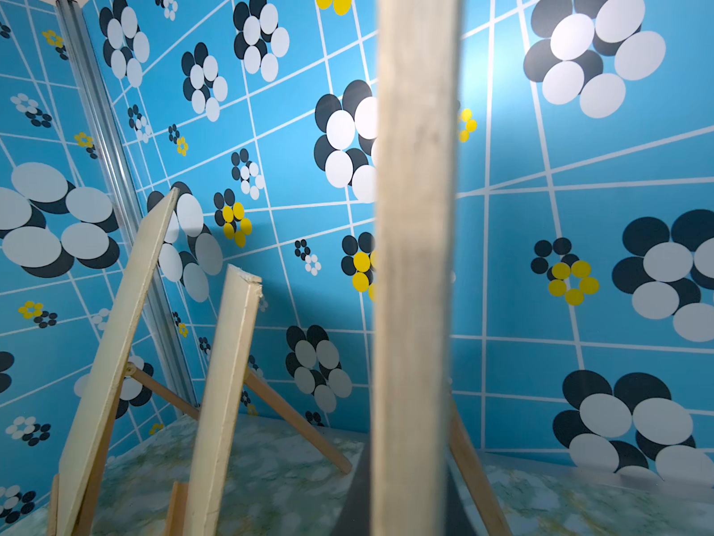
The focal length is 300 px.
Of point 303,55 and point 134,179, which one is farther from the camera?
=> point 134,179
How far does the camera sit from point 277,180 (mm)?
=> 562 mm
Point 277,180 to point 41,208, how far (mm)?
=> 529 mm
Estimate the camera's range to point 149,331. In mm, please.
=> 839 mm
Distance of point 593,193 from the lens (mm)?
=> 313 mm
